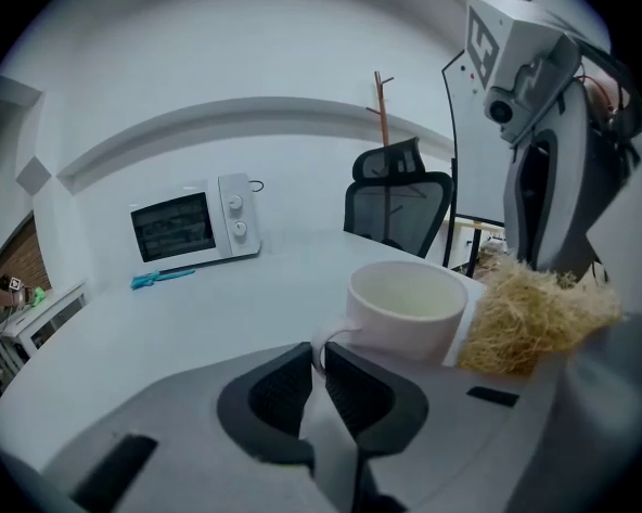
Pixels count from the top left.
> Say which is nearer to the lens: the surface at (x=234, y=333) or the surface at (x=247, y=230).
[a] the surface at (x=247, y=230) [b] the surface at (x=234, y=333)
b
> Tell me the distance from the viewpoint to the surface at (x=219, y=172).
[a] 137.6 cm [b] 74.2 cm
b
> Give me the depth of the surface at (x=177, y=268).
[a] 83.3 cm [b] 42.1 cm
b
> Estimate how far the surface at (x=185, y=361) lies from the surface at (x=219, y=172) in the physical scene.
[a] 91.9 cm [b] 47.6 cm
a
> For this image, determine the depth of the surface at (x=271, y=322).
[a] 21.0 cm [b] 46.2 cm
a
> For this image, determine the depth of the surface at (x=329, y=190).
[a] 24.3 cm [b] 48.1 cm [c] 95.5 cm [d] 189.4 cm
c
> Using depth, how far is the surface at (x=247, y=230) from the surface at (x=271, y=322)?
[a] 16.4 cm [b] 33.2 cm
b
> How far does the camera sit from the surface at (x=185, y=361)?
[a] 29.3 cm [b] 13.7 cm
b
